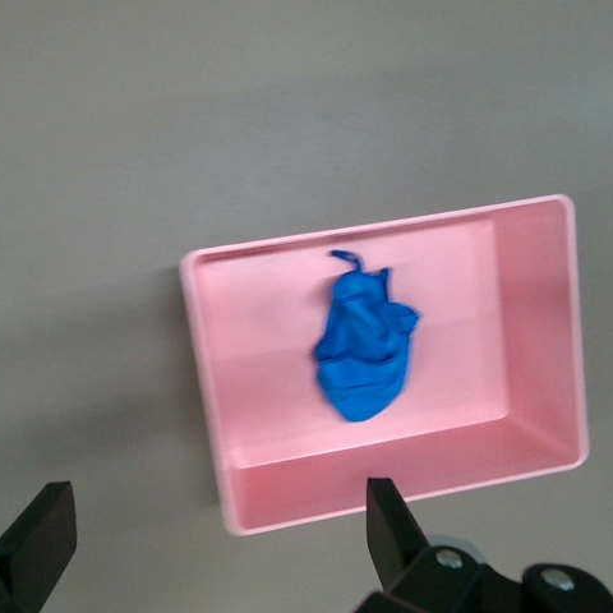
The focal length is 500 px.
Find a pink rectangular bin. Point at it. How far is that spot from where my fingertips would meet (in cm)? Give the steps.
Where the fingertips would meet: pixel (220, 488), depth ≈ 16.4 cm
Pink rectangular bin: pixel (489, 409), depth ≈ 53.2 cm
Forward = object depth - fingertip depth = 53.2 - 16.4 = 36.8 cm
Right of the fingertips ≈ 26.6 cm
Down from the fingertips ≈ 4.9 cm
Straight-line distance = sqrt(forward^2 + right^2 + down^2) = sqrt(36.8^2 + 26.6^2 + 4.9^2) = 45.7 cm
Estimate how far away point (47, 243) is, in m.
0.46
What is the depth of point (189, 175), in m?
0.47
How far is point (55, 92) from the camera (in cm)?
44.5
